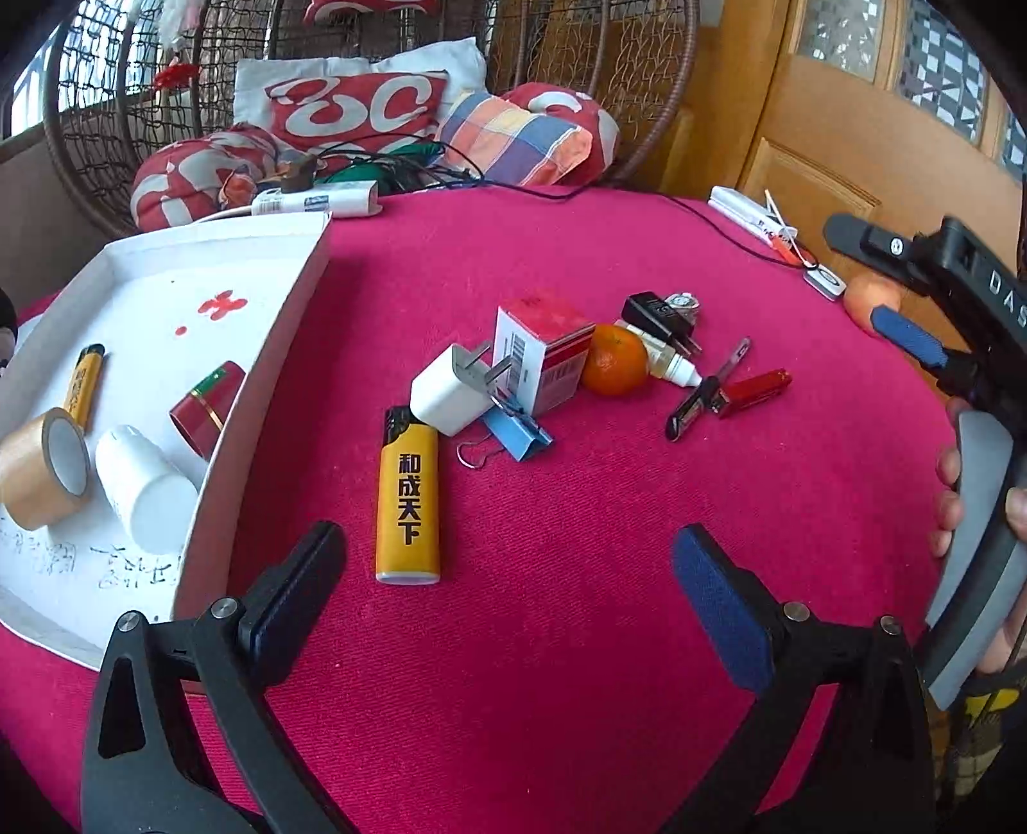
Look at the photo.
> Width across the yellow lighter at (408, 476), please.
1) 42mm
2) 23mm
2) 23mm
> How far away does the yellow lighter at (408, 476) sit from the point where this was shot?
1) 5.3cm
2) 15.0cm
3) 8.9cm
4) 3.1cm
2) 15.0cm
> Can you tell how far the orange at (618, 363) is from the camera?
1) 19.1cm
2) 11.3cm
1) 19.1cm
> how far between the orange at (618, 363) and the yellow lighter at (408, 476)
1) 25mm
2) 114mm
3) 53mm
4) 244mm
2) 114mm
